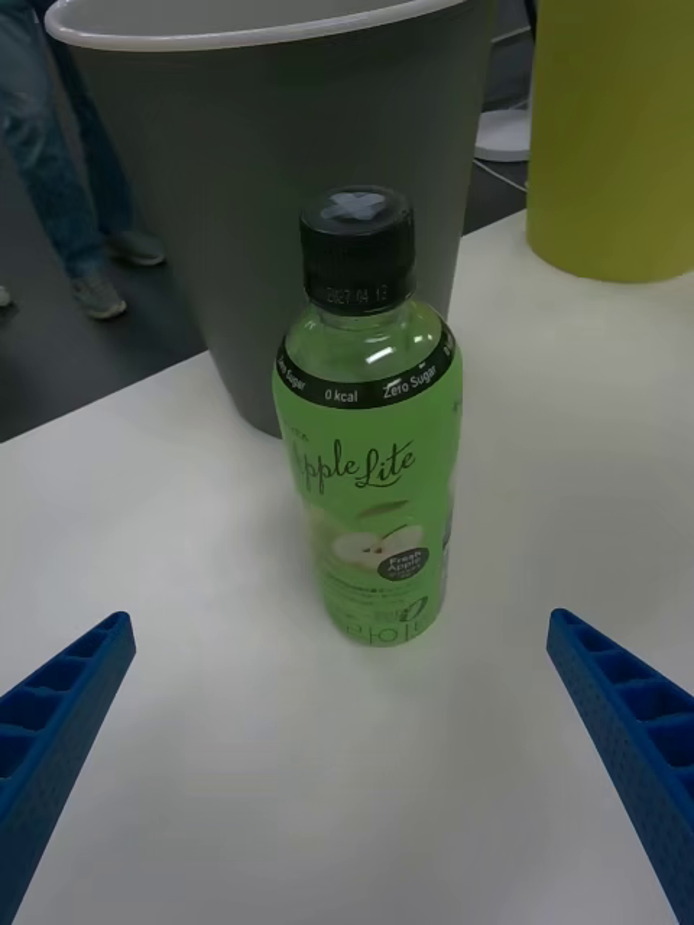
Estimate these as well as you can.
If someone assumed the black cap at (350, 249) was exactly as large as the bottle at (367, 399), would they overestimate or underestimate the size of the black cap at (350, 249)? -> Overestimate
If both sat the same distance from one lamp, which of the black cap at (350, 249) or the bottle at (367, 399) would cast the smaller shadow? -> The black cap
